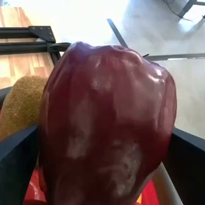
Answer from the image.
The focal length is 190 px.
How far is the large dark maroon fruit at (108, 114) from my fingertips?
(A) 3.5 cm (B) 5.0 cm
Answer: A
